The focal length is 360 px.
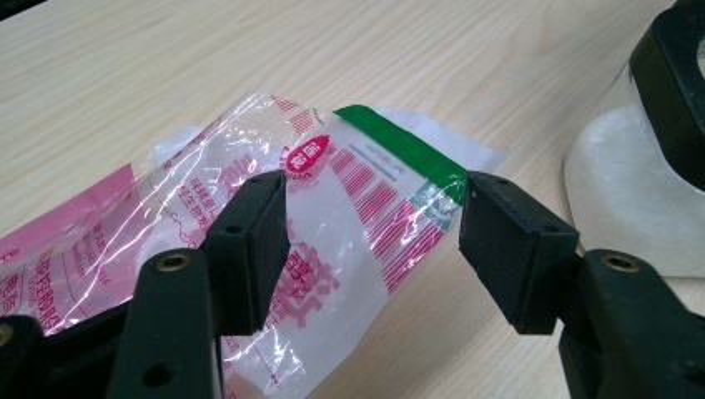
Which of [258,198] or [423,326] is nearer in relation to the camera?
[258,198]

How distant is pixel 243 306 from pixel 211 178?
3.52 inches

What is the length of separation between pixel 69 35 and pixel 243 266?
13.25 inches

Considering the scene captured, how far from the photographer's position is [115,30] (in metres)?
0.291

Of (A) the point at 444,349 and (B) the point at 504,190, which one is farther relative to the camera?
(A) the point at 444,349

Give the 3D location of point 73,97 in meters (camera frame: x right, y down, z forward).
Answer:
(-0.197, -0.073, 0.254)

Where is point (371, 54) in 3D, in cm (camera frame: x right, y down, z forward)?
(1.3, -10.2, 25.1)

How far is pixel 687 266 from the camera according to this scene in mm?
146

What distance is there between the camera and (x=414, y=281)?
16.8 cm

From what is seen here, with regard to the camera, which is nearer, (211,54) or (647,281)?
(647,281)

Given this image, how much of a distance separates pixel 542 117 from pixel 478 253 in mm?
152

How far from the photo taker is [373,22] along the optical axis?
0.269m

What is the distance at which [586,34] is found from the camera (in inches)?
9.59

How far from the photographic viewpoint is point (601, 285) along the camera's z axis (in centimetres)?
6.3

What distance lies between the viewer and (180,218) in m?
0.148

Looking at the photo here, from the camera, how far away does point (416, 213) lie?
12.7cm

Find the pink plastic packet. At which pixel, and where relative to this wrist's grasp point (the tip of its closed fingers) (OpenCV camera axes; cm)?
[333,200], offset (-1.7, -0.2, 3.0)

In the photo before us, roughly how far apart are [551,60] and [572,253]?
20.8cm
